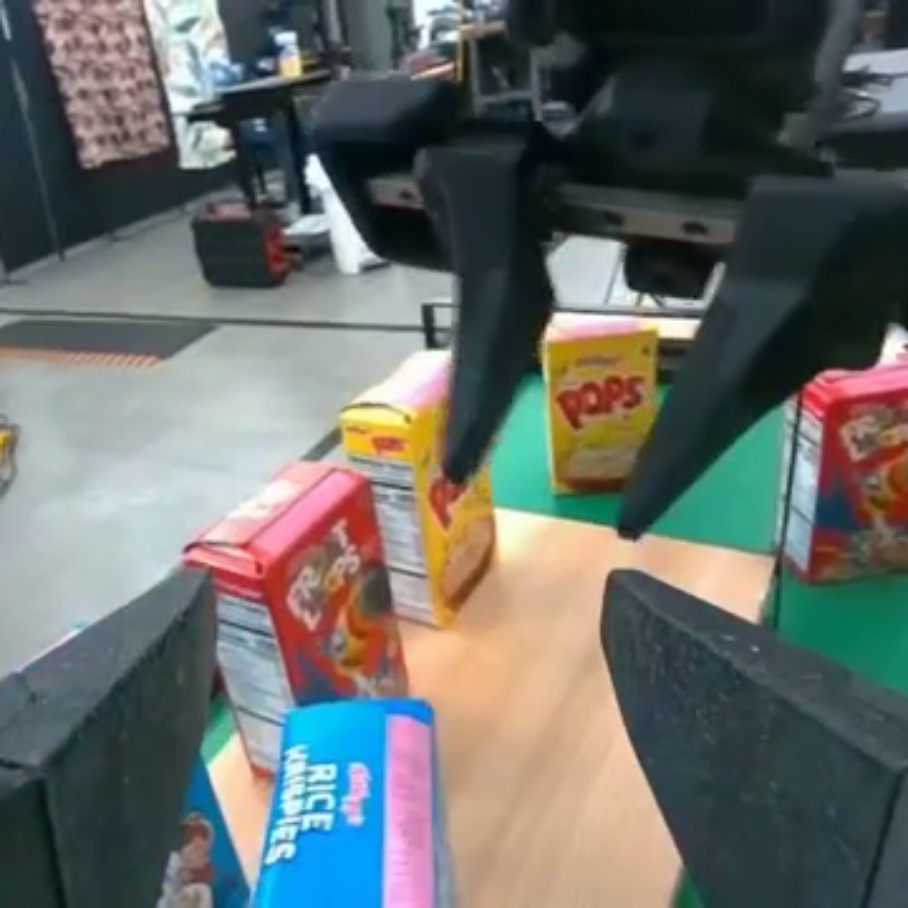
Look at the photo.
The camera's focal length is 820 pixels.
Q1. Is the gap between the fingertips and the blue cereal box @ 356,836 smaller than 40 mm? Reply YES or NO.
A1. NO

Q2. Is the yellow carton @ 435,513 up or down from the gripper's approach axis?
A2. down

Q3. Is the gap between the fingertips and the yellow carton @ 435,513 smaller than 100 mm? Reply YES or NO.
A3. NO

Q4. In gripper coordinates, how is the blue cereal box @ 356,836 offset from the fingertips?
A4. 6 mm left, 85 mm down and 46 mm forward

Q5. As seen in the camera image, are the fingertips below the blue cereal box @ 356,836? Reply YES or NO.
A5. NO

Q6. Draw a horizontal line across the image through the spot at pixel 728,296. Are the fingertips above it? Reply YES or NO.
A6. NO

